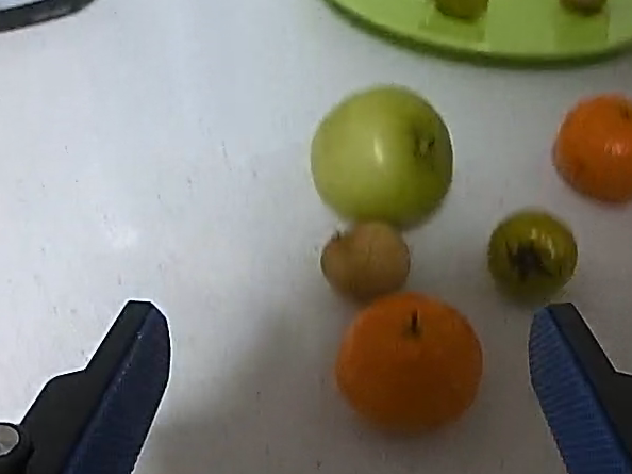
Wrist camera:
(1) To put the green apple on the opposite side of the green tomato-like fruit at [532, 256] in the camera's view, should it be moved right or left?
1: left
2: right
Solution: 2
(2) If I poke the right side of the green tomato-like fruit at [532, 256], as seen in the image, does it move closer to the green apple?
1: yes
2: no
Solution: 1
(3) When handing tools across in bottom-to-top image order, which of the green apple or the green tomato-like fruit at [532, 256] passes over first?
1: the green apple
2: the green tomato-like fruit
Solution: 2
